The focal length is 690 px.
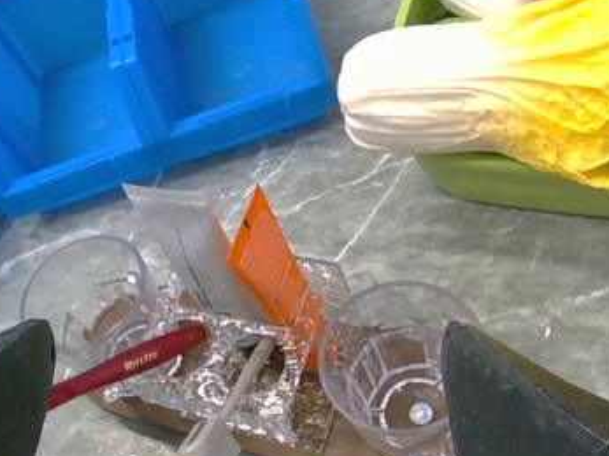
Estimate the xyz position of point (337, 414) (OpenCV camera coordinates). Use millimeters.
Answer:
(20, 116, 425)

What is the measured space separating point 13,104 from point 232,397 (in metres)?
0.435

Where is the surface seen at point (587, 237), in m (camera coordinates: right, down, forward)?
(0.195, 0.007, 0.486)

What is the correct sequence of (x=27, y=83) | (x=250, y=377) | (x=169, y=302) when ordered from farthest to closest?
(x=27, y=83) → (x=169, y=302) → (x=250, y=377)

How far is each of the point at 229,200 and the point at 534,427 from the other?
49.6 cm

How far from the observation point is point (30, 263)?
0.596 meters

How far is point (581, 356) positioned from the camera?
440mm

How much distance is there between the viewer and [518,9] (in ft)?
1.319

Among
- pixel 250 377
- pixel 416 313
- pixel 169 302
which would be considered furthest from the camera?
pixel 416 313

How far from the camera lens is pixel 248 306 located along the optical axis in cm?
39.4

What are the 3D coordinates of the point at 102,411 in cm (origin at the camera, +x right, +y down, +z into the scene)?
(-14.9, 13.5, 49.5)

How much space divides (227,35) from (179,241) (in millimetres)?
393

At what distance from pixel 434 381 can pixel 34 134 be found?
0.469 m

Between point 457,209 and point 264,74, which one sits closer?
point 457,209

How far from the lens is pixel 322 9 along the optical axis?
0.698 metres

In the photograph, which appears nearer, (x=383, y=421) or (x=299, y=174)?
(x=383, y=421)

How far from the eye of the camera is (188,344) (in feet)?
1.260

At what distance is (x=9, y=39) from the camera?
2.280 feet

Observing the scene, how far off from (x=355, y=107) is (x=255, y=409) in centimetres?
19.1

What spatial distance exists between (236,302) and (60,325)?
0.224 m

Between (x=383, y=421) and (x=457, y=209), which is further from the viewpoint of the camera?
(x=457, y=209)

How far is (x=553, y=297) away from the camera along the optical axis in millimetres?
467

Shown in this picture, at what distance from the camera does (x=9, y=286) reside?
1.922ft
